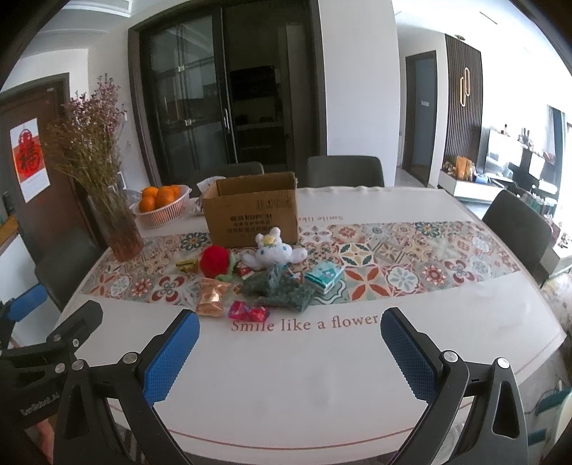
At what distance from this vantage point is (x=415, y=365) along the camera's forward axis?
0.232ft

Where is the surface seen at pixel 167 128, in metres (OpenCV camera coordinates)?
(-1.063, -1.025, 1.509)

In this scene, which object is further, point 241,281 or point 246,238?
point 246,238

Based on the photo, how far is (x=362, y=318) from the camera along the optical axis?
1.261ft

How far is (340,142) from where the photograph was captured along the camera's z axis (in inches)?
59.90

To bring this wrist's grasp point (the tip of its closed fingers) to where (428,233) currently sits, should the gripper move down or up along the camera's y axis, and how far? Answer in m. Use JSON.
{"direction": "up", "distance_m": 0.077}

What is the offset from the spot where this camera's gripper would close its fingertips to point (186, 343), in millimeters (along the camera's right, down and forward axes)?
(-52, 11, -36)

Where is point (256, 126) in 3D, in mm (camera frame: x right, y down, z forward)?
(-495, -1797, 2922)

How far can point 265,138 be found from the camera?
3062 mm

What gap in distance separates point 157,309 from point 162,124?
5.899ft

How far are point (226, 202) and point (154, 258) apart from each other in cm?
30.3

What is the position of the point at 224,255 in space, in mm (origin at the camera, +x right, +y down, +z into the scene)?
(-142, 21, 470)

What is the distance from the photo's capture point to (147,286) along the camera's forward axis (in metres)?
0.481

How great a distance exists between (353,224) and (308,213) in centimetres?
15.8

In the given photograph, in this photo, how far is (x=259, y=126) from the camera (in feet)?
9.598

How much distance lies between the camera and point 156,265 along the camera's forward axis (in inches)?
21.66

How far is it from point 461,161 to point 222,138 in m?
2.669

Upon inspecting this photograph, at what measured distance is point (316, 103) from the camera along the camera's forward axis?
1.433 m

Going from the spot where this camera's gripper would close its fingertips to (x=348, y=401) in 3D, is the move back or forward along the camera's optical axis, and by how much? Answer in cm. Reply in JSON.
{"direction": "forward", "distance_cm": 13.3}

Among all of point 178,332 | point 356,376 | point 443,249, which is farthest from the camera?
point 443,249

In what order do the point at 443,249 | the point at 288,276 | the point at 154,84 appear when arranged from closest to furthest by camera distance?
the point at 288,276
the point at 443,249
the point at 154,84

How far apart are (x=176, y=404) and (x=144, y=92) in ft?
7.083

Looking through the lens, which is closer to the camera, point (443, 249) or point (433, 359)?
point (433, 359)

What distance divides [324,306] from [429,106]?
3759 millimetres

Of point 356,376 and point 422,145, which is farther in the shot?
point 422,145

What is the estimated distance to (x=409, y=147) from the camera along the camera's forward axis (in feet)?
10.653

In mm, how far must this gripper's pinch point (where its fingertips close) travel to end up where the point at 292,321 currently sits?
283
